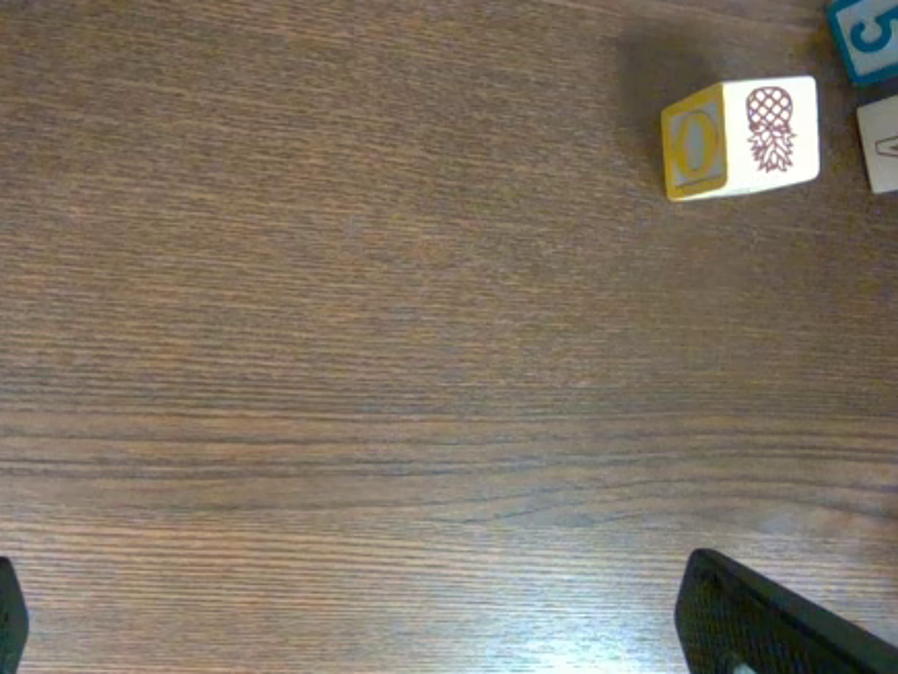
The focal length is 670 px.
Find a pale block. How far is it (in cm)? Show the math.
Position in the image: (740, 137)
Opposite edges: (736, 81), (745, 192)
Size in pixels = √((745 − 736)² + (192 − 81)²) = 111 px
Actual size ≈ 3.1 cm
Distance from the camera = focal length × actual size ÷ size in pixels = 670 × 3.1 ÷ 111 = 18.7 cm
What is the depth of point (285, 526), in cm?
21.1
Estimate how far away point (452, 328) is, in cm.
21.4
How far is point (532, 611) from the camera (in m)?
0.226
